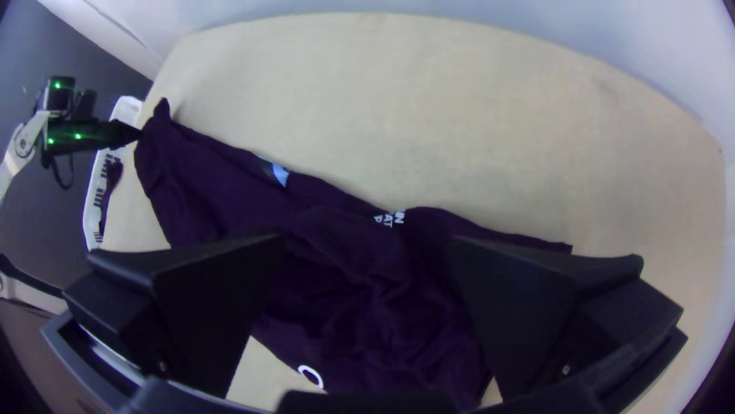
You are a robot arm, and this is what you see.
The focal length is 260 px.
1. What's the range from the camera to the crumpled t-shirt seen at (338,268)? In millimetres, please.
206 mm.
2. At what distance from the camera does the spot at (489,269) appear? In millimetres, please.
73 mm.
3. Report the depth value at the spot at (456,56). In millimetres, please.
254 mm.
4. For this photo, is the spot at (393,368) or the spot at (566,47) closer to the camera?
The spot at (393,368).
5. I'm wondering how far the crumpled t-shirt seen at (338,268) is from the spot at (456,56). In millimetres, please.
243 mm.
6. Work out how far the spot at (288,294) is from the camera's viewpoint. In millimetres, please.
208 mm.
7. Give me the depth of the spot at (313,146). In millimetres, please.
274 mm.
